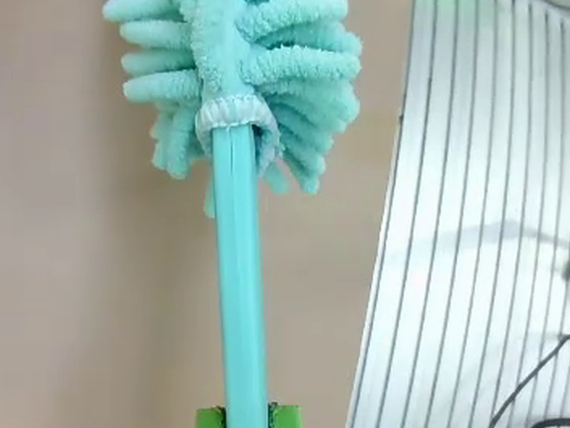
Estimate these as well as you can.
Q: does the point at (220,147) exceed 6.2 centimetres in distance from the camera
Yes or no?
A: yes
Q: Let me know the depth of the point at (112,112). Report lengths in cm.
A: 38.8 centimetres
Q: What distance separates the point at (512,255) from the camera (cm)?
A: 65.8 centimetres
